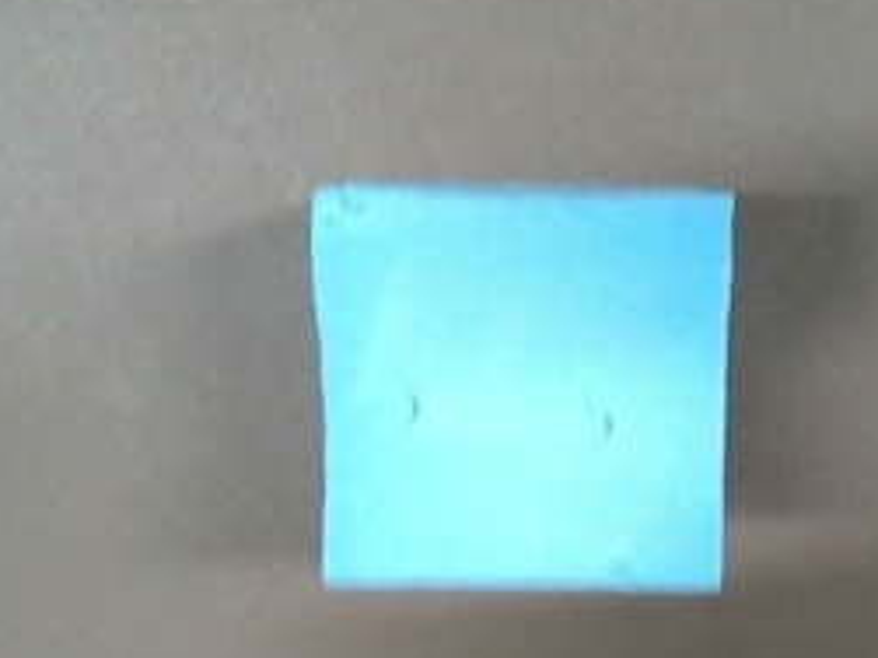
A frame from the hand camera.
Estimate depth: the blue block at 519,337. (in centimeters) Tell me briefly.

The blue block at 519,337 lies at roughly 19.6 cm from the camera.

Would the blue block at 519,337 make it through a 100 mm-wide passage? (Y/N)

Y

